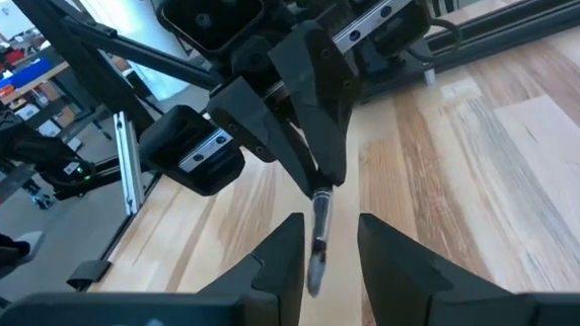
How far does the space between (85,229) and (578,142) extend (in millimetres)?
598

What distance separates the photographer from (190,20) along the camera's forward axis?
178mm

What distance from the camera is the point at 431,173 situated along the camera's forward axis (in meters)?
0.273

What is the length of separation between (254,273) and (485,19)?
45.1 cm

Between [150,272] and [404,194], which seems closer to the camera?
[404,194]

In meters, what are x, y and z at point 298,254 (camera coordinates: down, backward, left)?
(0.022, -0.077, -0.002)

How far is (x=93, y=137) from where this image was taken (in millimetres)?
3720

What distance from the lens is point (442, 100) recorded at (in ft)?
1.122

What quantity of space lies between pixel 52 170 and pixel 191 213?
1.240 feet

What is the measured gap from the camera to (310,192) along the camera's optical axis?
14.5 centimetres

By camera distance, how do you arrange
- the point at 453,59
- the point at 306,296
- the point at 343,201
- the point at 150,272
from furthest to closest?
the point at 453,59 > the point at 150,272 > the point at 343,201 > the point at 306,296

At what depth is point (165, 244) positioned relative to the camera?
1.224 feet

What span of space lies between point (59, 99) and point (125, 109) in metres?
3.933

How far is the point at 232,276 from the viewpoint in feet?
0.211

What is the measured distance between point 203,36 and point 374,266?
0.158 meters

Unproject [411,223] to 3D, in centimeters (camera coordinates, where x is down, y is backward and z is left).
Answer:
(4.6, -24.6, -9.2)

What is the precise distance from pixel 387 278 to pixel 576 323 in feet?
0.146

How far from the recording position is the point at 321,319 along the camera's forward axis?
0.220 meters

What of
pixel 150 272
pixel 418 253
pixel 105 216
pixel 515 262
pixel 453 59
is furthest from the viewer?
pixel 105 216

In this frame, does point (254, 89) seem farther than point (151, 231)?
No

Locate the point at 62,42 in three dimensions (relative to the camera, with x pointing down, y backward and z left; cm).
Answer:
(-15.6, -43.2, 29.3)

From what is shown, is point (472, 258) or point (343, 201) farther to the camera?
point (343, 201)

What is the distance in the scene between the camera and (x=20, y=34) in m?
3.414
